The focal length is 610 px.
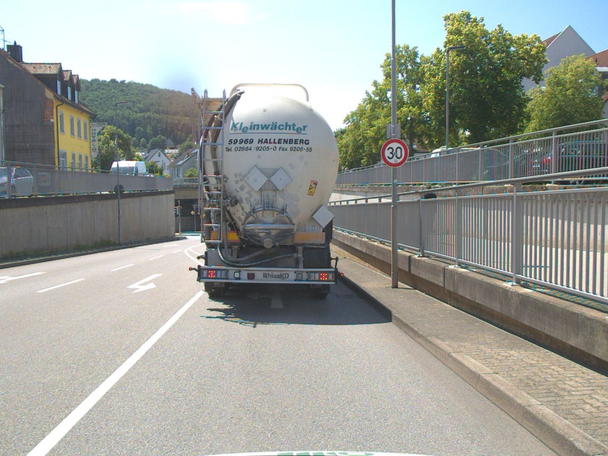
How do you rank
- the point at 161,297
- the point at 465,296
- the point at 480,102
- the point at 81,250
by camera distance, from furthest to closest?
the point at 81,250 > the point at 480,102 > the point at 161,297 > the point at 465,296

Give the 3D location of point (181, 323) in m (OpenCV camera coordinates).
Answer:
(-1.87, 1.38, 9.28)

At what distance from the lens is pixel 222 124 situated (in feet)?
33.8

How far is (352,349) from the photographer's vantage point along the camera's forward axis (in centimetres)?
758

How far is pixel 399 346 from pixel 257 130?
430cm

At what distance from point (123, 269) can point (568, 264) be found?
16.2 metres

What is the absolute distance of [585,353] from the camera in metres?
6.17

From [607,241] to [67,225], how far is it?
26.9 metres

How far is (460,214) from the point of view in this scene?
1015cm

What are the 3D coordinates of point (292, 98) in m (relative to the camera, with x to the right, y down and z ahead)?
(-0.19, -2.10, 10.40)

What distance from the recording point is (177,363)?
270 inches

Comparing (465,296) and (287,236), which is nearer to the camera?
(465,296)

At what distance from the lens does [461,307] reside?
392 inches

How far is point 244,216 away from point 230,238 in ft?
1.92

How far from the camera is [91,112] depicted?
61.3m

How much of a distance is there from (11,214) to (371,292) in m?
15.7

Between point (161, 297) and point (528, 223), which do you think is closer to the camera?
point (528, 223)

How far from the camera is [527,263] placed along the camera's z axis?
7668 mm

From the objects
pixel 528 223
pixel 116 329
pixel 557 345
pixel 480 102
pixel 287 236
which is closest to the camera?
pixel 557 345

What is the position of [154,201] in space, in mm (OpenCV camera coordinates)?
(-12352, -2104, 50355)

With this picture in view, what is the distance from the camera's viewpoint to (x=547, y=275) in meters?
7.11

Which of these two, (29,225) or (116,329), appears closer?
(116,329)

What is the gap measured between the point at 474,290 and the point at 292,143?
11.9ft
